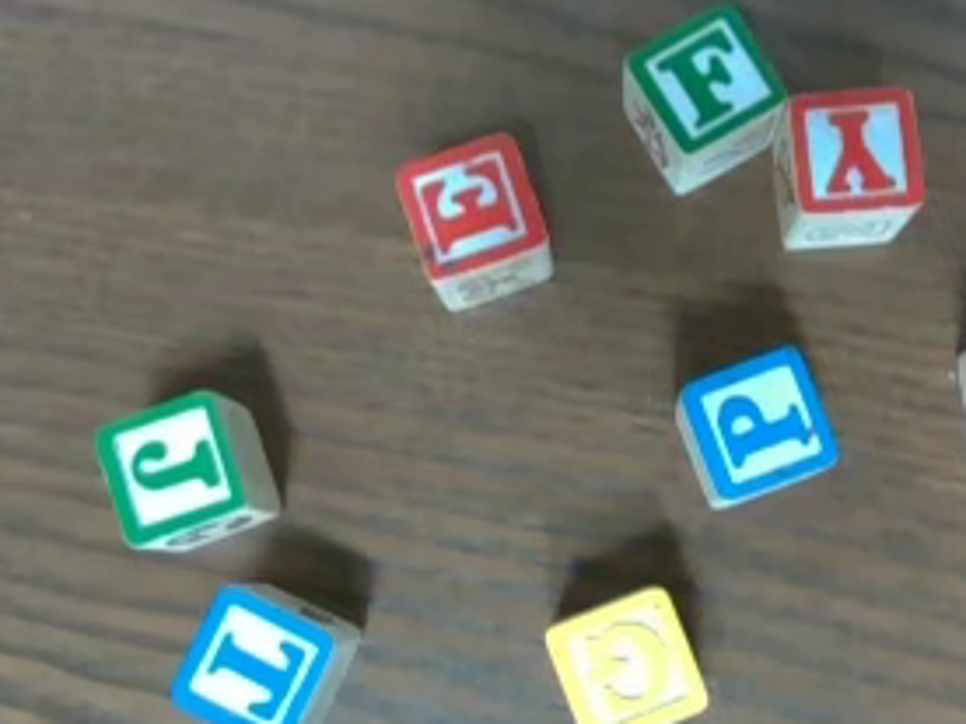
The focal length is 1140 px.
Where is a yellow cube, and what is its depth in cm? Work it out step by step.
Location: (617, 645)
Edges: (564, 693), (688, 645)
Apparent size = sqrt((688 - 564)^2 + (693 - 645)^2) = 133 px
Physical size ≈ 3.0 cm
Distance = focal length * physical size / apparent size = 1140 * 3.0 / 133 = 25.7 cm
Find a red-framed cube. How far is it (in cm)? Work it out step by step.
Location: (463, 187)
Edges: (451, 147), (501, 297)
Apparent size = sqrt((501 - 451)^2 + (297 - 147)^2) = 158 px
Physical size ≈ 3.8 cm
Distance = focal length * physical size / apparent size = 1140 * 3.8 / 158 = 27.4 cm
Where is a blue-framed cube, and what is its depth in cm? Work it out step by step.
Location: (750, 410)
Edges: (688, 453), (822, 402)
Apparent size = sqrt((822 - 688)^2 + (453 - 402)^2) = 143 px
Physical size ≈ 3.3 cm
Distance = focal length * physical size / apparent size = 1140 * 3.3 / 143 = 26.3 cm
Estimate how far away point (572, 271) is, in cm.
30.0
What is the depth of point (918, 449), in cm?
29.5
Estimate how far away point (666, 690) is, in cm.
26.0
